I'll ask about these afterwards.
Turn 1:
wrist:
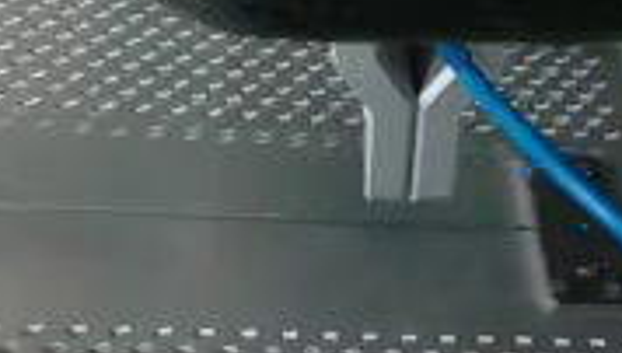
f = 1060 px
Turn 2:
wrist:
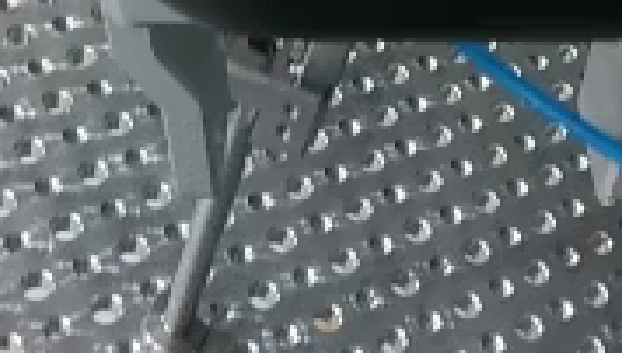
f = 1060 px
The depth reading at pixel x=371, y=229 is thirty-three centimetres.
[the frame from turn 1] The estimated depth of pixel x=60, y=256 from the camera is fifty-three centimetres.
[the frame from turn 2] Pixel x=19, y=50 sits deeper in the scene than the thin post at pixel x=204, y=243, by eight centimetres.
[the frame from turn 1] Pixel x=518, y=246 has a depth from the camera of fifty-seven centimetres.
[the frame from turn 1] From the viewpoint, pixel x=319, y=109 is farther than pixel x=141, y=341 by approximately ten centimetres.
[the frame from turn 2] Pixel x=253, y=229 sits thirty-two centimetres from the camera.
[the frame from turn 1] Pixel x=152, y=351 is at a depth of fifty-one centimetres.
